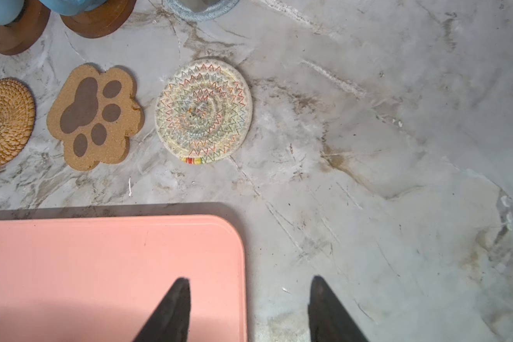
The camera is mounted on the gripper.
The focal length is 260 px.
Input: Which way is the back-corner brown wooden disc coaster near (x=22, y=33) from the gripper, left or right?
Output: For the back-corner brown wooden disc coaster near (x=22, y=33), it's left.
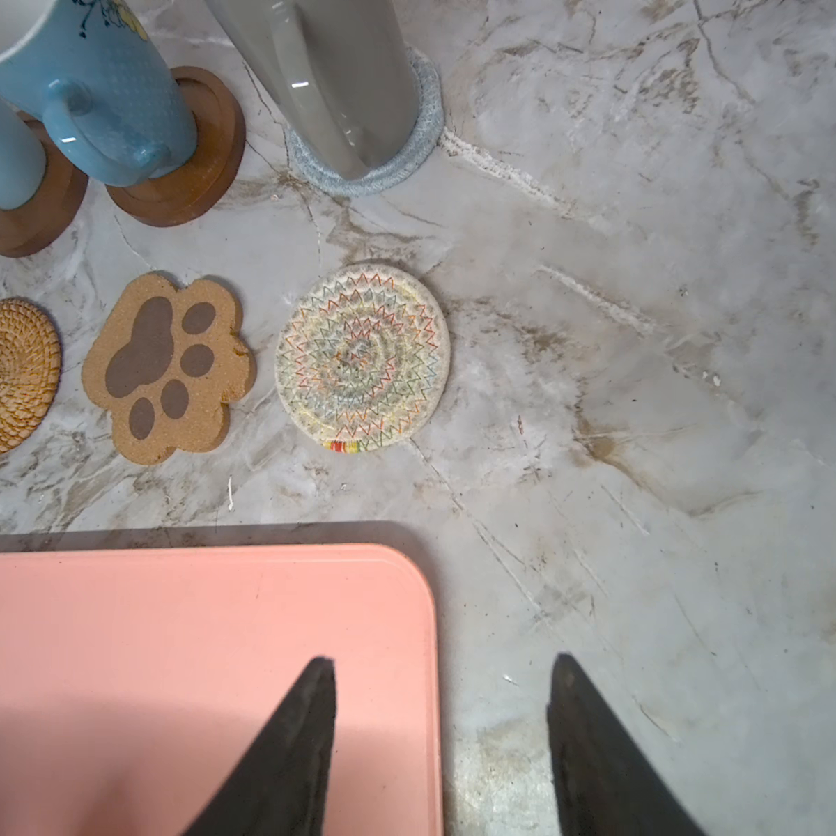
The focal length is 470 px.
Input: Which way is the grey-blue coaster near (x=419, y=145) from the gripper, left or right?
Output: For the grey-blue coaster near (x=419, y=145), it's left.
